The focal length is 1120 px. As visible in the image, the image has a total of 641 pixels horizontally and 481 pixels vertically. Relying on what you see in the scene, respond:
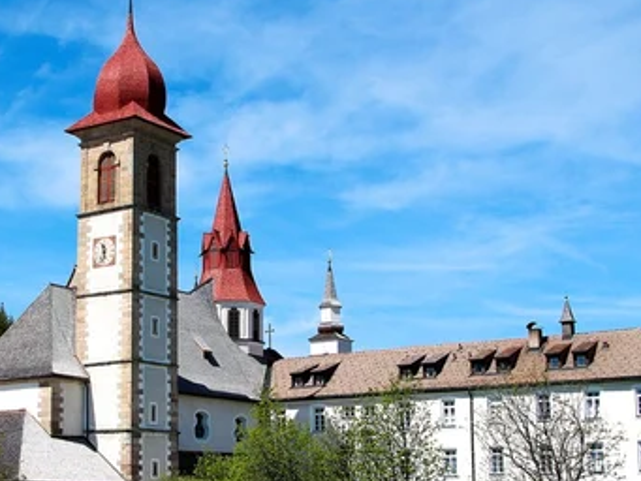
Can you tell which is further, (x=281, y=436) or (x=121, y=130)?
(x=121, y=130)

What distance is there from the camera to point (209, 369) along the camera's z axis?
59.9 meters

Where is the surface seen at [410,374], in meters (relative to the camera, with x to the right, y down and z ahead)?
(4.71, 7.05, 58.95)

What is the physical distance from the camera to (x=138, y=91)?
2129 inches

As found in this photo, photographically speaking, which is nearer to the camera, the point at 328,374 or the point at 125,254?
the point at 125,254

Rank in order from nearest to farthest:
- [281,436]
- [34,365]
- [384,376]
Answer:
[281,436]
[34,365]
[384,376]

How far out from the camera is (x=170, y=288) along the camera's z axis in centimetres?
5360

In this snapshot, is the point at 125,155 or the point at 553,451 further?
the point at 125,155

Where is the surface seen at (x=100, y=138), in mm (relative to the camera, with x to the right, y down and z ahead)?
(-10578, -4940, 53599)

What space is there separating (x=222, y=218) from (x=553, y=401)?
3659 cm

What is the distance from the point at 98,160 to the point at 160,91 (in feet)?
15.6

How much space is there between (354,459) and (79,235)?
20.3 m

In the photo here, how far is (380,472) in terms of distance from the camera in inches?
1532

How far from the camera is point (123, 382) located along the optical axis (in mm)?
50296

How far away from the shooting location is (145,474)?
49897 millimetres

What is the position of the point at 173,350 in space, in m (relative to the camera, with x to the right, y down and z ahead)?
(-6.98, 5.24, 52.94)

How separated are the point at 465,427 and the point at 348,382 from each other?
7.59m

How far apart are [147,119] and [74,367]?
12.2 m

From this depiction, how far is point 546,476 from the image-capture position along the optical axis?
1712 inches

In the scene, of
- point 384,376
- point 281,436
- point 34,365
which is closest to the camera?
point 281,436

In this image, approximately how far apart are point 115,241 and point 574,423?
72.7 feet

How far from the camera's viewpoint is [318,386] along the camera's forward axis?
6247cm

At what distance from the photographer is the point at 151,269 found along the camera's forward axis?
52.6 metres
